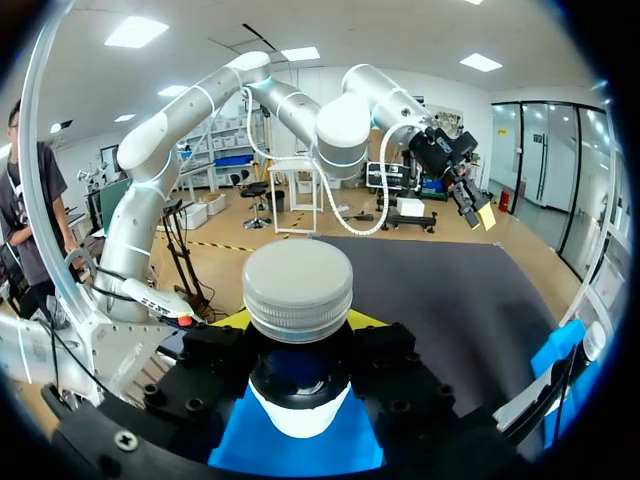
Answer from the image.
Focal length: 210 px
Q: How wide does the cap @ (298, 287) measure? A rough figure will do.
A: 4cm
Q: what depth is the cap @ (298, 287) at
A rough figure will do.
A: 7cm
